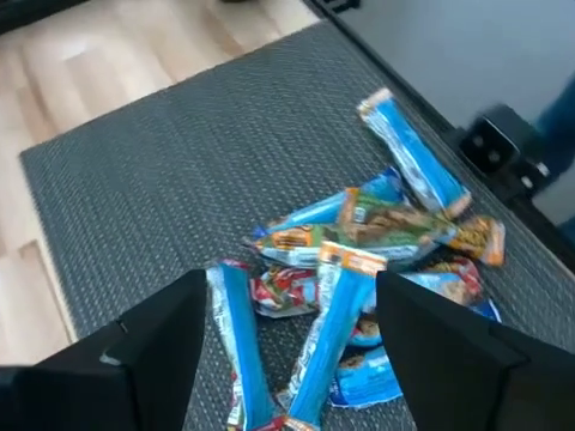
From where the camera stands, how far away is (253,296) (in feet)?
0.943

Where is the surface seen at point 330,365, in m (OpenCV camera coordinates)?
(0.026, 0.095, 0.246)

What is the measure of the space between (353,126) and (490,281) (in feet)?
0.584

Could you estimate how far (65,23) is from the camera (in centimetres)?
43.6

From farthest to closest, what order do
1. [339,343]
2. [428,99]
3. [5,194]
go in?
[428,99], [5,194], [339,343]

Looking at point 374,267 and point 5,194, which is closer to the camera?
point 374,267

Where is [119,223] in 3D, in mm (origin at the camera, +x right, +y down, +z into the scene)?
(-147, 7, 327)

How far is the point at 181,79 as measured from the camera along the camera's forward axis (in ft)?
1.311

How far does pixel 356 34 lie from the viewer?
43.2 cm

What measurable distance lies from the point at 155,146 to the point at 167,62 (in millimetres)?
110

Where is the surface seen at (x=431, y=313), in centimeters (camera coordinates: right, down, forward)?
(2.9, 2.0, 8.0)

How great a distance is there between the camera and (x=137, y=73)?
0.403 metres

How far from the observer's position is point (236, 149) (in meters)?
0.363

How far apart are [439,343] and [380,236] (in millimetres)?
201

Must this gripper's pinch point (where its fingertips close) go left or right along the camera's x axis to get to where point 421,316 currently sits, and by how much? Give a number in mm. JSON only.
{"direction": "right", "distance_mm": 26}

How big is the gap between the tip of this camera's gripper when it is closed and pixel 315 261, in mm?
170

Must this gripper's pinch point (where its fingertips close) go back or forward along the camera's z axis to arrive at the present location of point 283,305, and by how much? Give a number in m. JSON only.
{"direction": "forward", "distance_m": 0.174}

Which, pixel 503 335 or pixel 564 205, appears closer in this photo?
pixel 503 335

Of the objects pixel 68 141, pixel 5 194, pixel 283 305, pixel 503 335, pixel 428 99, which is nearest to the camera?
pixel 503 335

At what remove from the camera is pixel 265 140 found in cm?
36.8

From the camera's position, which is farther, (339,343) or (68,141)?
(68,141)

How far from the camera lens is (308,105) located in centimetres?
38.7

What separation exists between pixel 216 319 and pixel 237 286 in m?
0.028

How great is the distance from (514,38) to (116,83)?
1.426 feet

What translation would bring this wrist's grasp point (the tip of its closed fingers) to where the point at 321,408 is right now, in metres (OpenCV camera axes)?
(0.021, 0.107, 0.145)

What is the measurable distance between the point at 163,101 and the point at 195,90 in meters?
0.035

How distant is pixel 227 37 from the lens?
42.7cm
